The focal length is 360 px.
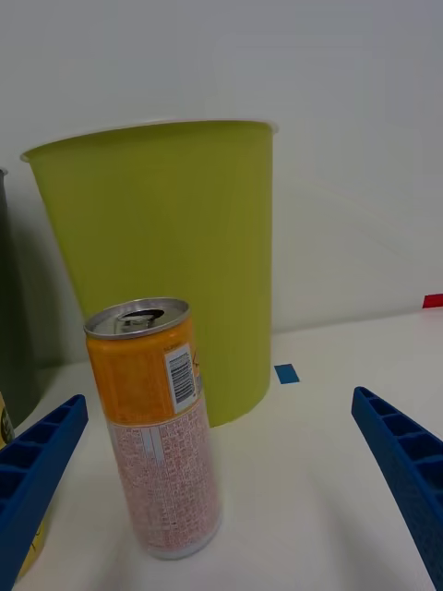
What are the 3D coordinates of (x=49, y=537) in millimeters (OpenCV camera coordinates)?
(-104, 147, 217)

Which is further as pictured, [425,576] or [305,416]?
[305,416]

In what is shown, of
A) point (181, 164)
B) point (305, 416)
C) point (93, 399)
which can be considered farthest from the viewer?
point (93, 399)

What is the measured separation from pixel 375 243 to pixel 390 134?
126 millimetres

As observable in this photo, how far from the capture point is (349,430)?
0.277 metres

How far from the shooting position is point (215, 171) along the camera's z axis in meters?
0.233

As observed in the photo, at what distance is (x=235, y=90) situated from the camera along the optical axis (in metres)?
0.382

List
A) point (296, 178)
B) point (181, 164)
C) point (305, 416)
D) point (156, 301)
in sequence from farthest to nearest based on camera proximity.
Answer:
point (296, 178)
point (305, 416)
point (181, 164)
point (156, 301)

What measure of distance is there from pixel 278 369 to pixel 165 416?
0.762 feet

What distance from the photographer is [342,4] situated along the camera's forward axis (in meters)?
0.361

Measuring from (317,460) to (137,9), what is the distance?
1.423 ft

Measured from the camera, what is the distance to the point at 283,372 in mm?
373

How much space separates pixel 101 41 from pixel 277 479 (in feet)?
1.394

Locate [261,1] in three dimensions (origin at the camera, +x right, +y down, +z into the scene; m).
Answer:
(0.041, -0.293, 0.355)

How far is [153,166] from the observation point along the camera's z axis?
219 millimetres

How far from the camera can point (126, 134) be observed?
211mm

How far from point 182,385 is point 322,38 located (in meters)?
0.388

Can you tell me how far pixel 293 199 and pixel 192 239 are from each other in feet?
0.737

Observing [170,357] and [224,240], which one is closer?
[170,357]

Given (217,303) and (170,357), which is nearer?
(170,357)

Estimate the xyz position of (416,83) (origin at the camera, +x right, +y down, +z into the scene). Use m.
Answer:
(0.215, -0.233, 0.392)

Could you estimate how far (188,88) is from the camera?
377mm

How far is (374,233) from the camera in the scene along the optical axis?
44.7cm
